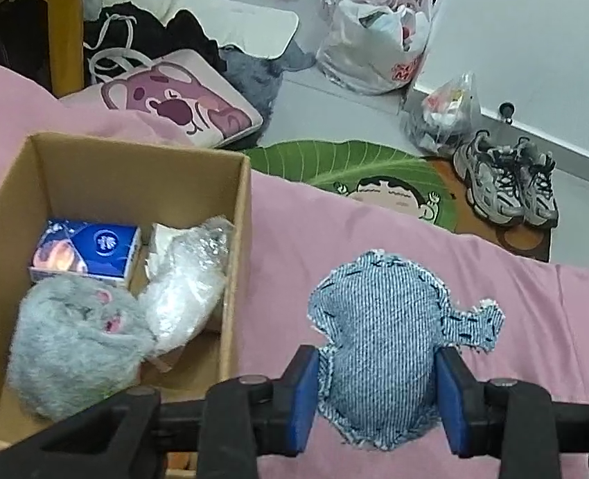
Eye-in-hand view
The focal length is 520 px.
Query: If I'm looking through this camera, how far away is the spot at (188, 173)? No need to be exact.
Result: 32 cm
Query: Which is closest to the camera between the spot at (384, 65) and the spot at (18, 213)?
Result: the spot at (18, 213)
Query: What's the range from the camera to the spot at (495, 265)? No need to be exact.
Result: 41 cm
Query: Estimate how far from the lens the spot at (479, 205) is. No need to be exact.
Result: 112 cm
